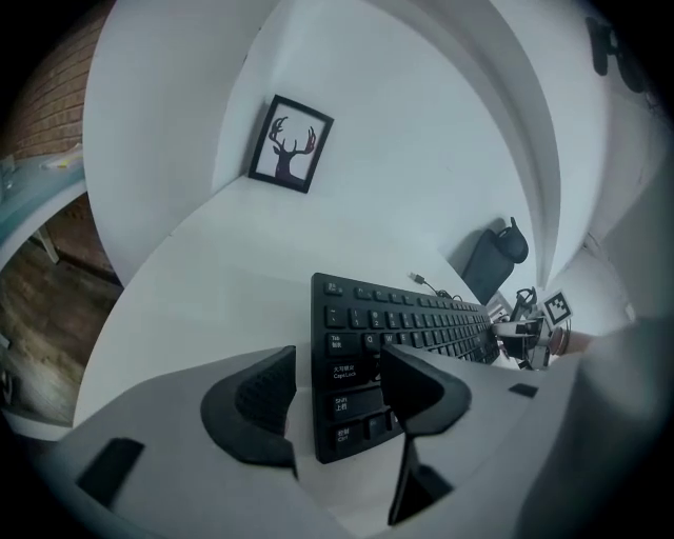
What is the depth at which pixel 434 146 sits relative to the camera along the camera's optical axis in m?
0.369

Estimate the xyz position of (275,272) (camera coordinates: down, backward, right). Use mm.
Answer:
(4, -163, -67)

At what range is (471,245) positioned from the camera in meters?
0.694

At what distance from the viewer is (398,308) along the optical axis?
13.0 cm

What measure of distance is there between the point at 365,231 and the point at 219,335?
1.139 feet

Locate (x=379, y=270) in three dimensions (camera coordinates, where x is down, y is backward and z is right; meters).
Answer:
(0.003, -0.269, 0.072)

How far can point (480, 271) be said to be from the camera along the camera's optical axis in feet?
2.219

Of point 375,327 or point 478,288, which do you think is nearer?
point 375,327

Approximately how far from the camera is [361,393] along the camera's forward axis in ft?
0.306

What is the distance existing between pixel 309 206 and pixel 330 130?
0.210 meters

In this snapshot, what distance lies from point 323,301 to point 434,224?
2.105 ft

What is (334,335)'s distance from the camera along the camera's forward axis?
0.105 metres

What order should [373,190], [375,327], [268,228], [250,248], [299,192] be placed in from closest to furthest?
[375,327] → [250,248] → [268,228] → [299,192] → [373,190]

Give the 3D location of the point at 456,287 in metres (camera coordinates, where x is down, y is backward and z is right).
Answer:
(0.062, -0.429, 0.370)

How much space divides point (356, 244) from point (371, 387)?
23.9cm

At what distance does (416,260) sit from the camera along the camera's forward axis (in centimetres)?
40.2

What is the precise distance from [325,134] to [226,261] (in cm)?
37.5

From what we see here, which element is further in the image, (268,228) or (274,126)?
(274,126)

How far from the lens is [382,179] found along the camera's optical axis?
0.429 metres

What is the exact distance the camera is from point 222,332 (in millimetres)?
98

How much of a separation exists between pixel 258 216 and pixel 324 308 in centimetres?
19.1

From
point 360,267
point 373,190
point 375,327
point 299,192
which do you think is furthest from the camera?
point 373,190

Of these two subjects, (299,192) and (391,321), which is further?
(299,192)
